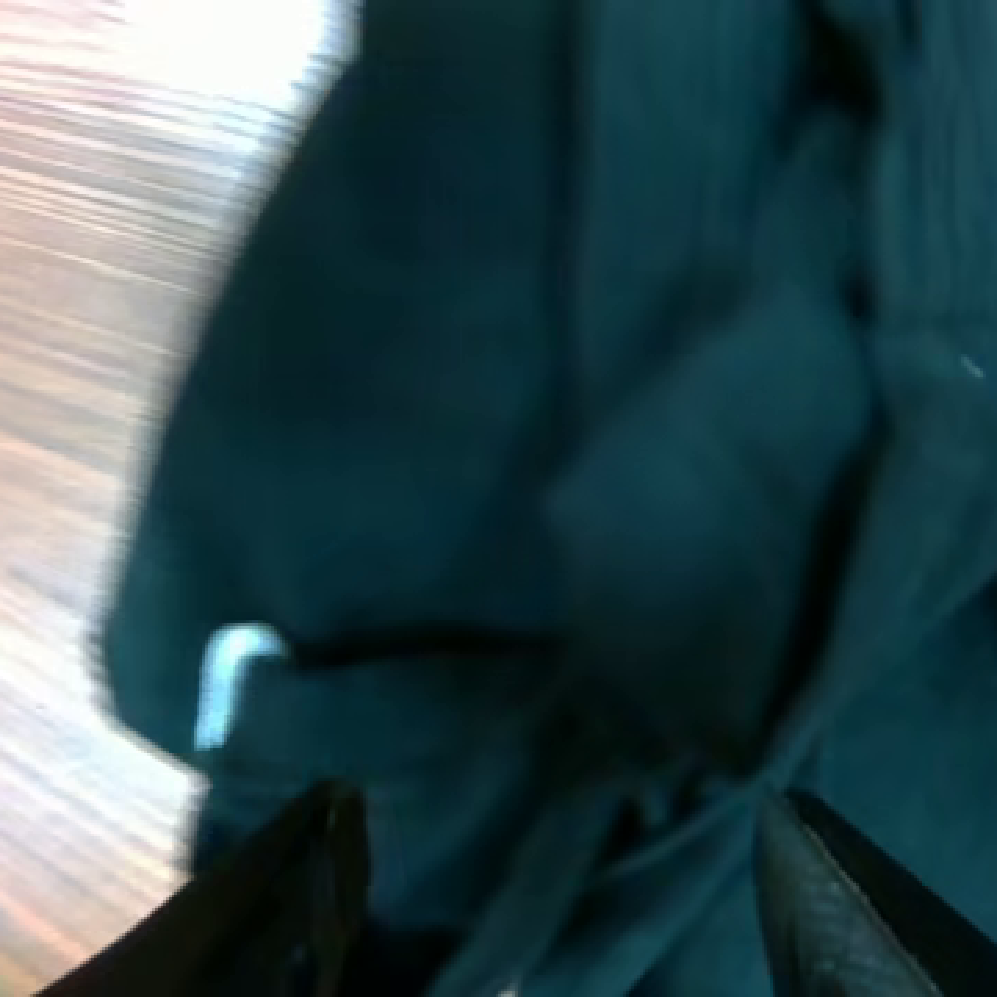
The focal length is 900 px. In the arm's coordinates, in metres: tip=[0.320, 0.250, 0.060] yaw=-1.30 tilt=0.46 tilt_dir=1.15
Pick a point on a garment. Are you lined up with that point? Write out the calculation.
Garment: pixel (959, 530)
Going straight down, the gripper lands at: (703, 638)
Gap right in the picture ≈ 0.040 m
Gap up in the picture ≈ 0.024 m
Picture right, in the arm's axes = (cos(yaw), sin(yaw)) = (cos(-1.30), sin(-1.30)) = (0.267, -0.964)
Picture up, in the arm's axes = (-sin(yaw), cos(yaw)) = (0.964, 0.267)
Move = gap right × picture right + gap up × picture up = 0.040 × (0.267, -0.964) + 0.024 × (0.964, 0.267) = (0.034, -0.032) m
New position = tip + move = (0.320, 0.250) + (0.034, -0.032) = (0.354, 0.218) m
Distance to move = √(0.034² + (-0.032)²) = 0.047 m
Lined up (within 0.02 m)? 0.047 ≥ 0.02, so no
